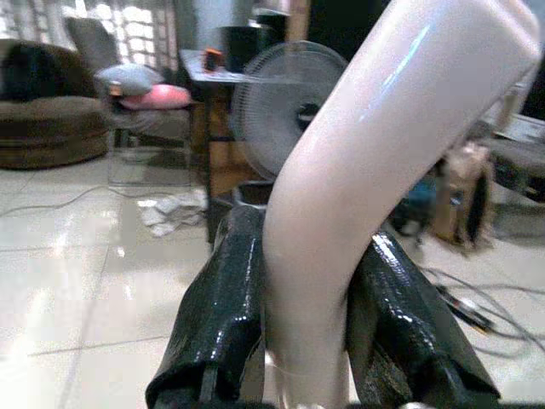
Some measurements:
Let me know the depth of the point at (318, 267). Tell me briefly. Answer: The camera is separated from the point at (318, 267) by 6.6 cm.
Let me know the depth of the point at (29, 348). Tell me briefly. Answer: The camera is separated from the point at (29, 348) by 92.9 cm.
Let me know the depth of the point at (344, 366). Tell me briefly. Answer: The camera is separated from the point at (344, 366) by 8.1 cm.
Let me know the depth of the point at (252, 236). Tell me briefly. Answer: The camera is separated from the point at (252, 236) by 7.3 cm.
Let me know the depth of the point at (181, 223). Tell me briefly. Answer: The camera is separated from the point at (181, 223) by 146.9 cm.
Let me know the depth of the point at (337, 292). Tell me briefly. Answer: The camera is separated from the point at (337, 292) by 6.9 cm.
